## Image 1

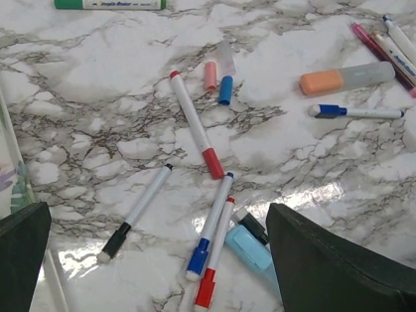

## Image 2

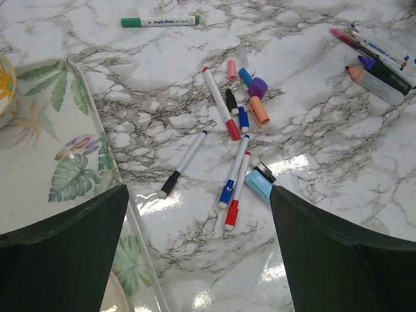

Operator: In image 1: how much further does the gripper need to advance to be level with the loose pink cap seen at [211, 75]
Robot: 10.2 in
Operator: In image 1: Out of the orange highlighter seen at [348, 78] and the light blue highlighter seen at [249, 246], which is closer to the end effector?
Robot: the light blue highlighter
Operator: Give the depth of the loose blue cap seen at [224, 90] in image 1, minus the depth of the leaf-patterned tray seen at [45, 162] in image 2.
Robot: 3.2 in
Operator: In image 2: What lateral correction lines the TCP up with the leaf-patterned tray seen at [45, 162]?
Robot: left 8.3 in
